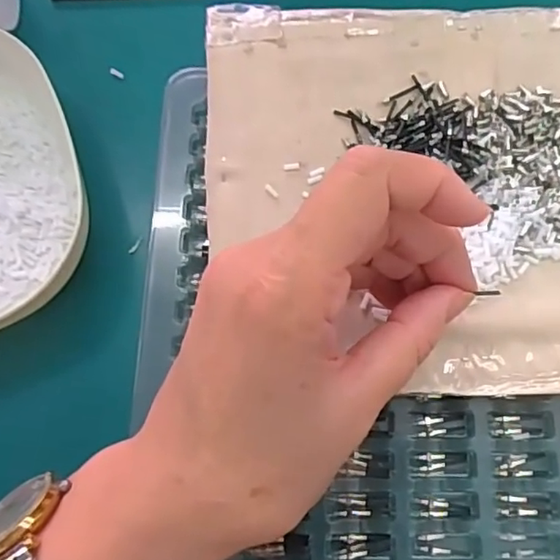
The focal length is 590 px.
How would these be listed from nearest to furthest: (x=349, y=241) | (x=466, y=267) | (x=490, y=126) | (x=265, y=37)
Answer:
(x=349, y=241) → (x=466, y=267) → (x=490, y=126) → (x=265, y=37)

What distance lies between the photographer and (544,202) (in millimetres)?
231

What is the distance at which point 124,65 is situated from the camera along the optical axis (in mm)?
296

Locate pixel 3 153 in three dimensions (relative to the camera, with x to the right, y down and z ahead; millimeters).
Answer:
(-121, -57, 282)

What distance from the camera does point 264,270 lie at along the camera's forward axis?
0.495ft

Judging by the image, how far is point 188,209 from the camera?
0.854 feet

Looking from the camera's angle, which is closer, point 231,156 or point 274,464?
point 274,464

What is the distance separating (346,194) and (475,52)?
15.3cm

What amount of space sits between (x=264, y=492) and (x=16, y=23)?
0.254 meters

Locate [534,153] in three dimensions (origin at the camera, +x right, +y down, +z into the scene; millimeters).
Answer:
(109, -53, 237)

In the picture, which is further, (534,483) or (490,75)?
(490,75)

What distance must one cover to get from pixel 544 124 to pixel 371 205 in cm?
13.3

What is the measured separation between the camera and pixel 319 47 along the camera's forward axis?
0.868 feet

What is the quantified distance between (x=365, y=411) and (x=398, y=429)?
0.058m

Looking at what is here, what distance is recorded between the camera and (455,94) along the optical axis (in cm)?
25.2

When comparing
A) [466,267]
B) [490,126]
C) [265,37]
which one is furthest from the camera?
[265,37]

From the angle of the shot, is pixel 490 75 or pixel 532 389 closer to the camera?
pixel 532 389

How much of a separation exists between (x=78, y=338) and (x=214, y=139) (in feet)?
0.380

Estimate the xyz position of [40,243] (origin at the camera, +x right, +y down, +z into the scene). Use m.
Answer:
(-0.101, -0.016, 0.269)

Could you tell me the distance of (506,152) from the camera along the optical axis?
0.783 ft

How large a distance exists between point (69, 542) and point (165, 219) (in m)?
0.133

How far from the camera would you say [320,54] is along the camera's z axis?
0.862ft

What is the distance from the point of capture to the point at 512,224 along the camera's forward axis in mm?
228
